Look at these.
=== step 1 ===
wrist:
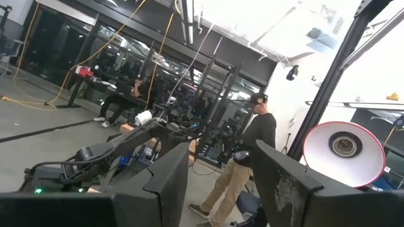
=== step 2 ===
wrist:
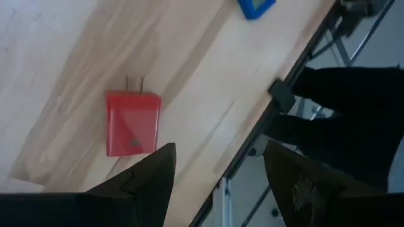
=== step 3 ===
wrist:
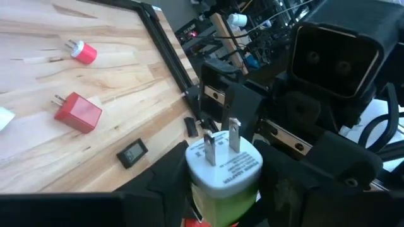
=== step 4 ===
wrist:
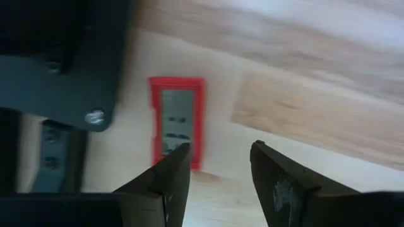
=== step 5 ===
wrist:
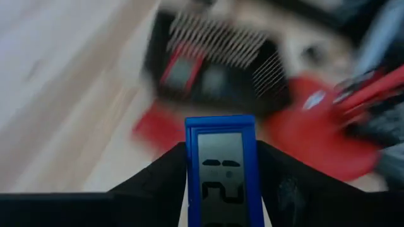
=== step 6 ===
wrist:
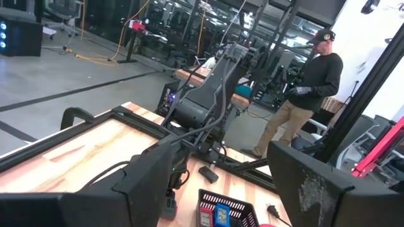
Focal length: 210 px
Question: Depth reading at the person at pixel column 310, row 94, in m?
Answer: Around 1.99 m

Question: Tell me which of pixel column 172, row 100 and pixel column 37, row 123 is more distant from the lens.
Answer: Pixel column 172, row 100

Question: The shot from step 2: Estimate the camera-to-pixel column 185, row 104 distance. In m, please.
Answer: Around 0.23 m

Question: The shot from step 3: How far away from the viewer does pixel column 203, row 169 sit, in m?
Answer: Around 0.08 m

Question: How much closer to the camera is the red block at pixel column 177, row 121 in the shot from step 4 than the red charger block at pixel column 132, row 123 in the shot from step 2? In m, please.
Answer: 0.04 m

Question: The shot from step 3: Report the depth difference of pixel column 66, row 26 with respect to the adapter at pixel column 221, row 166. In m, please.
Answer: Around 0.32 m

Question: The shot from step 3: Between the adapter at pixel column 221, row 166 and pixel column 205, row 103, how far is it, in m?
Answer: Around 0.12 m

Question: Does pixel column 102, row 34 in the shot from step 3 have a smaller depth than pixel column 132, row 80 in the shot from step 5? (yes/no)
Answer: No

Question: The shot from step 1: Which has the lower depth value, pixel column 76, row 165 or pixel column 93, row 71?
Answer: Pixel column 76, row 165

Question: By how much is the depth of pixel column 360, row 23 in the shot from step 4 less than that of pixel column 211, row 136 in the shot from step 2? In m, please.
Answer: 0.14 m

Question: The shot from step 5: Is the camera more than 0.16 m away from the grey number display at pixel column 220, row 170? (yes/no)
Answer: No

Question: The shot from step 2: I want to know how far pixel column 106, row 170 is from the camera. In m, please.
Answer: Around 0.21 m

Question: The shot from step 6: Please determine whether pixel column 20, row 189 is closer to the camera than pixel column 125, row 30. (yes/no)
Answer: Yes

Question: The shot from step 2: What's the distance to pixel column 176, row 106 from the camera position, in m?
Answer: Around 0.23 m

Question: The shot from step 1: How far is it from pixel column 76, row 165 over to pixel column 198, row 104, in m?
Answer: Around 4.19 m

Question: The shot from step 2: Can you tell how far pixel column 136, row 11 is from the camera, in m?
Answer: Around 0.18 m

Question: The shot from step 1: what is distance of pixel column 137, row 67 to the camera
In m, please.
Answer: Around 4.59 m

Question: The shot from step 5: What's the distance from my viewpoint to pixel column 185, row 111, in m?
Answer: Around 0.22 m

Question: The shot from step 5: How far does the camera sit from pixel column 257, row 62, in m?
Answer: Around 0.26 m

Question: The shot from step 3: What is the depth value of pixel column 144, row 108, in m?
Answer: Around 0.51 m

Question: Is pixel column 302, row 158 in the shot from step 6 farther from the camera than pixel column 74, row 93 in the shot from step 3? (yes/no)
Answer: No

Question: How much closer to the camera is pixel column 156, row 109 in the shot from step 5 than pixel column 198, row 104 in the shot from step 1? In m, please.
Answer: 4.46 m

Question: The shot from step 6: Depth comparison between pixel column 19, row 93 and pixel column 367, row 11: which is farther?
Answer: Pixel column 367, row 11

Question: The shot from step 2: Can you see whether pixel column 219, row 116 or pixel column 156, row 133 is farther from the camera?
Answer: Pixel column 219, row 116

